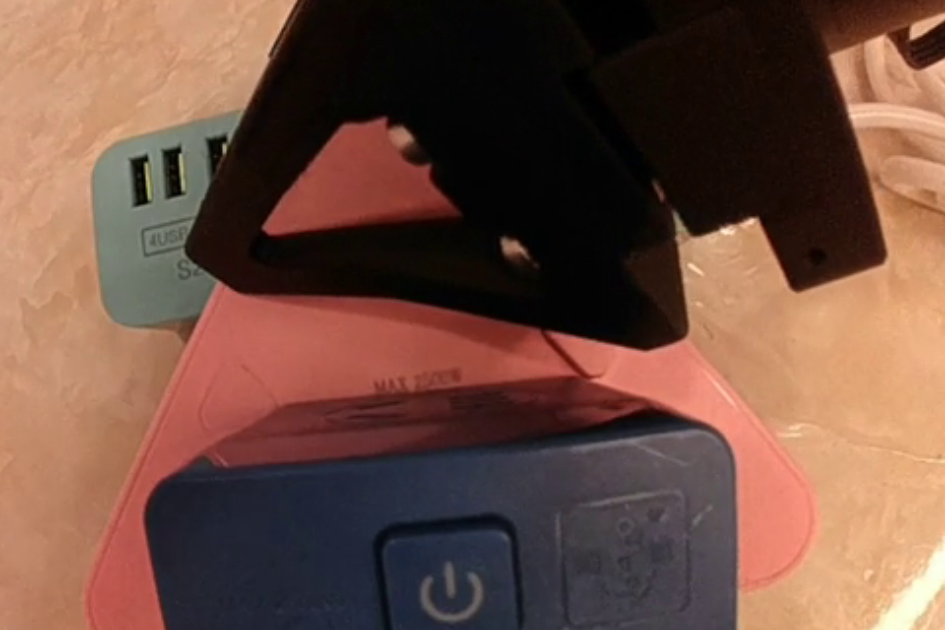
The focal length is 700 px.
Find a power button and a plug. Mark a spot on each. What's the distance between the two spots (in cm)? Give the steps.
Power button: pixel (449, 579), depth ≈ 6.2 cm
Plug: pixel (152, 176), depth ≈ 15.9 cm
Gap in the image plane ≈ 9.6 cm
Depth gap = 15.9 − 6.2 = 9.7 cm
Total distance = √(gap in the image plane² + depth gap²) = √(9.6² + 9.7²) = 13.6 cm
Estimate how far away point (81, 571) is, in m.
0.175
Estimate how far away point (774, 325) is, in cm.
17.5
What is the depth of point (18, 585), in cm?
17.5
